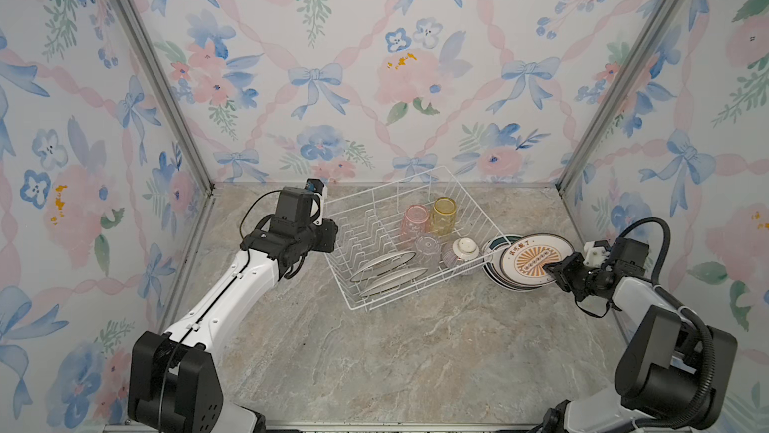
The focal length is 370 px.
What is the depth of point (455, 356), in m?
0.880
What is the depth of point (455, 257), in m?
0.978
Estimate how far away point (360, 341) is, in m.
0.901
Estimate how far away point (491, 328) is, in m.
0.924
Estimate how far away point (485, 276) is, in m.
1.010
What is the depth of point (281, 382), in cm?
84.2
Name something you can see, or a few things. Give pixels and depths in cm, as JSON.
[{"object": "pink glass cup", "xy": [415, 229], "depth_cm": 103.2}, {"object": "clear glass cup", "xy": [424, 254], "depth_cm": 93.2}]
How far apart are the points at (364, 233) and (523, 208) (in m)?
0.516
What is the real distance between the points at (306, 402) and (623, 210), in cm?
93.7
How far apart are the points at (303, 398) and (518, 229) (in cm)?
76.5
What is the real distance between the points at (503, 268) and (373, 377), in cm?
43.3
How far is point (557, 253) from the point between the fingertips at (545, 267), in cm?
5.0
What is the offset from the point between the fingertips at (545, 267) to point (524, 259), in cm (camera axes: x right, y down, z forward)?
-3.5, -1.7, 4.6
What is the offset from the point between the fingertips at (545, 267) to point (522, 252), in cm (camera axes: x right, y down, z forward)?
-3.0, -3.2, 6.6
